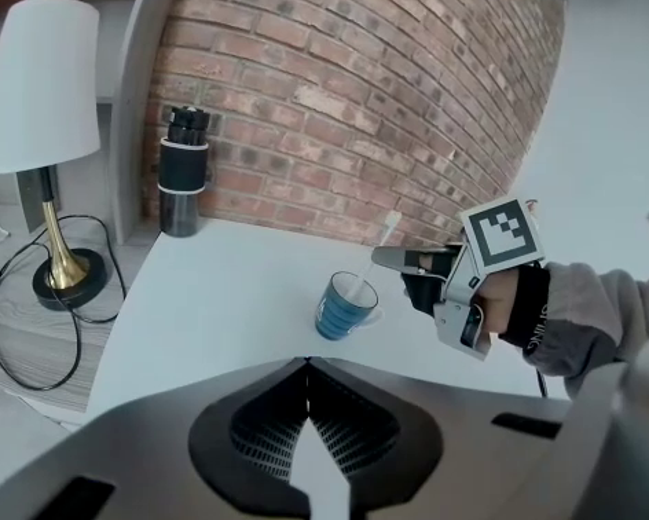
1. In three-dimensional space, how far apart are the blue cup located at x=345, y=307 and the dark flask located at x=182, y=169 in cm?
35.1
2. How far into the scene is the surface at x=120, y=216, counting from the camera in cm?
28.3
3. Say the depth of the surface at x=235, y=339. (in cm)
26.8
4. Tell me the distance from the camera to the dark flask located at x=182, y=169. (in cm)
29.4
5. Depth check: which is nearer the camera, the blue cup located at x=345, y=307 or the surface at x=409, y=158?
blue cup located at x=345, y=307
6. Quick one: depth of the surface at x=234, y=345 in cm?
25.9
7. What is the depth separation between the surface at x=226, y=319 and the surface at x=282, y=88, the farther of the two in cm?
7.8
